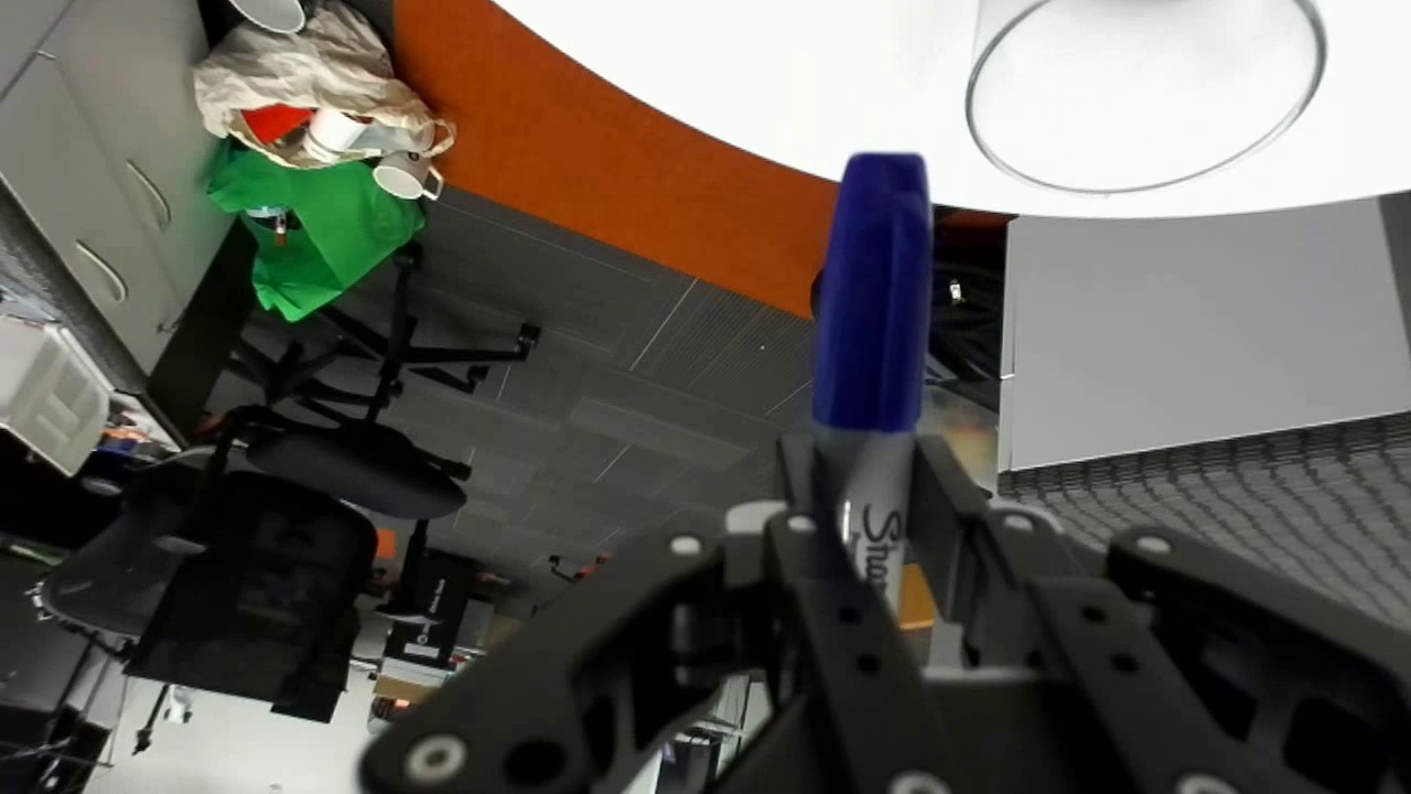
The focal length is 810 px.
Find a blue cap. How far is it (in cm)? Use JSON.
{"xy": [874, 304], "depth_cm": 13.3}
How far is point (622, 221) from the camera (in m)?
1.750
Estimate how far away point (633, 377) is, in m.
2.509
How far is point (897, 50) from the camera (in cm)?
30.9
